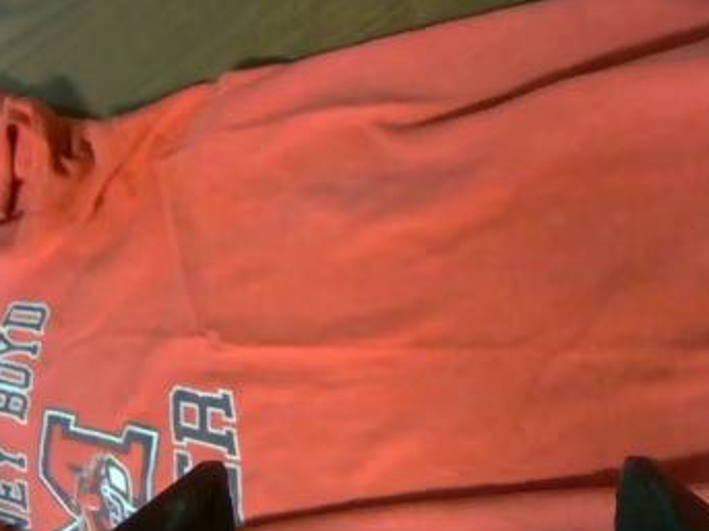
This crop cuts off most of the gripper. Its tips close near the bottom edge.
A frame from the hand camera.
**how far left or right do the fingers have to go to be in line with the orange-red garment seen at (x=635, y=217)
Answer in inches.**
right: 3

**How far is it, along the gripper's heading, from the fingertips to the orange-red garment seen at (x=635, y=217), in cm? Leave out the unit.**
18

